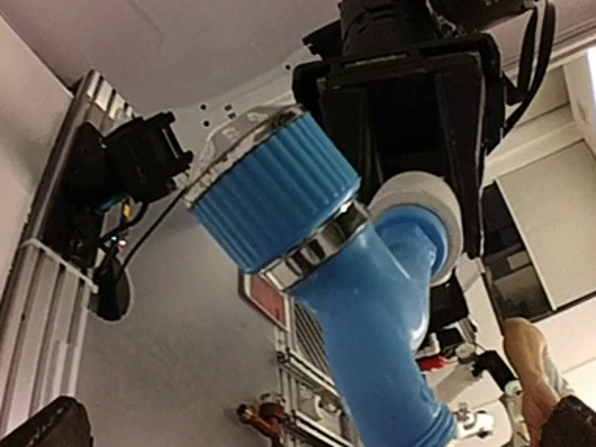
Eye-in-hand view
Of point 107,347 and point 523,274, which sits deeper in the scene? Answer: point 523,274
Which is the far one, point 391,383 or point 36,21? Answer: point 36,21
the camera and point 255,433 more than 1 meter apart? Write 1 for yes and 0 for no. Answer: 0
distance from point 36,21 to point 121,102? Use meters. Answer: 0.177 meters
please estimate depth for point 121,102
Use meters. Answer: 0.737 meters
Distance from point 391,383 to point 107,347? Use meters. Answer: 0.516 meters
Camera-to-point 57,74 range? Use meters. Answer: 0.676 meters
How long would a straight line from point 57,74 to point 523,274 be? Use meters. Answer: 5.026 meters
